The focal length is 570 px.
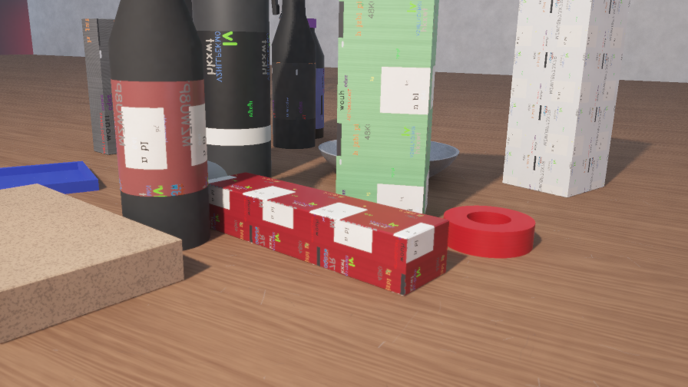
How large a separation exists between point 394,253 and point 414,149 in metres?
0.13

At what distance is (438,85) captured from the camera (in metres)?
2.07

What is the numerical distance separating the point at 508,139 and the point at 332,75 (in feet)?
6.76

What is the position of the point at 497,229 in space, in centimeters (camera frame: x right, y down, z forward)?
(10.6, 2.5, 38.9)

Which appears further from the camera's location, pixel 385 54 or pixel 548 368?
pixel 385 54

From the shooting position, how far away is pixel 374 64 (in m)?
0.42

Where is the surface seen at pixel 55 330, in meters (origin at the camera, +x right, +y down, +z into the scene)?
(-0.143, 0.068, 0.281)

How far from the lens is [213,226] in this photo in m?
0.43

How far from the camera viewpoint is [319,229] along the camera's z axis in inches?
14.23

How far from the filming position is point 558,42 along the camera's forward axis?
20.95 inches

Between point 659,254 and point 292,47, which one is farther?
point 292,47

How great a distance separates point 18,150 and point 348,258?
57.2 cm

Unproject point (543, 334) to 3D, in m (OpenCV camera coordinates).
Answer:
(0.101, 0.071, 0.287)

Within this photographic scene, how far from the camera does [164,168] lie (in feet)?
1.22

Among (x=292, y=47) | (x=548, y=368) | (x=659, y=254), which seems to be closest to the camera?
(x=548, y=368)

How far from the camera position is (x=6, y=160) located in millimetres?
670

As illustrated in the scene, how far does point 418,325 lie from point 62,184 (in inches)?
15.23

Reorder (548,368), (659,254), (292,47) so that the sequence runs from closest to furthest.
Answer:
(548,368), (659,254), (292,47)

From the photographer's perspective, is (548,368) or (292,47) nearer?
(548,368)

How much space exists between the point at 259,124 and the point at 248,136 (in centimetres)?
1.7

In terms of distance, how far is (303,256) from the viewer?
1.231 ft

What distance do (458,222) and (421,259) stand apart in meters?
0.08

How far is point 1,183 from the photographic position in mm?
548
